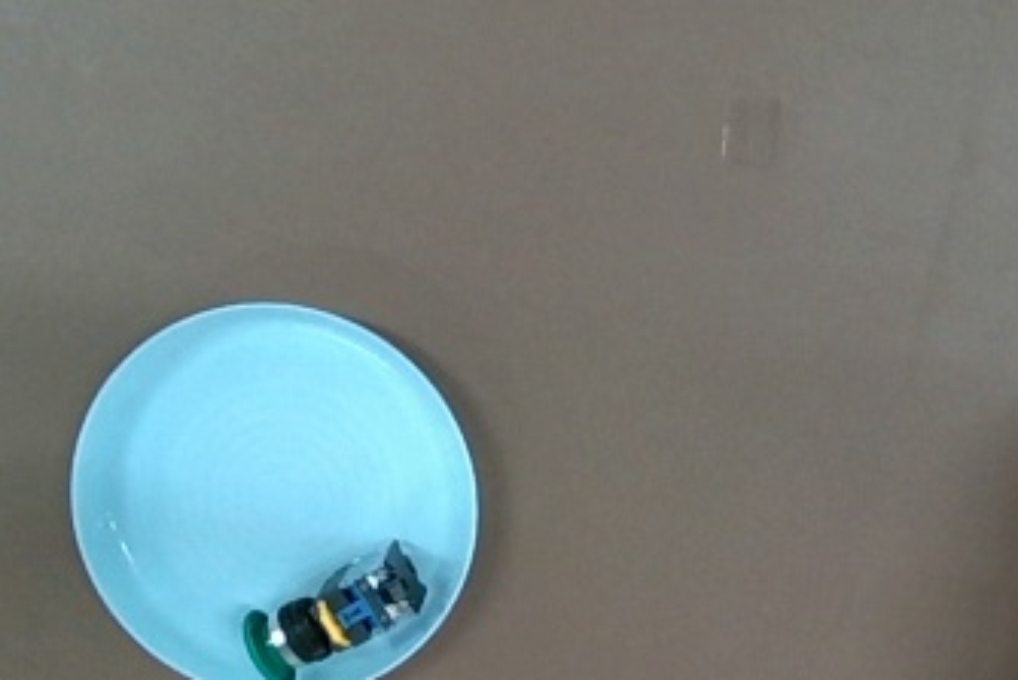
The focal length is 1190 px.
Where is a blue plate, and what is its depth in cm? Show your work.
Pixel: (214, 461)
Endpoints: (71, 501), (480, 501)
Size in the image = 480 − 71 = 409 px
Actual size ≈ 18.9 cm
Depth = focal length × actual size / size in the image = 1190 × 18.9 / 409 = 55.0 cm
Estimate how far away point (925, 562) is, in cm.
56.1
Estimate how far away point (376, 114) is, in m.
0.53
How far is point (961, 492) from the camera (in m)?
0.56
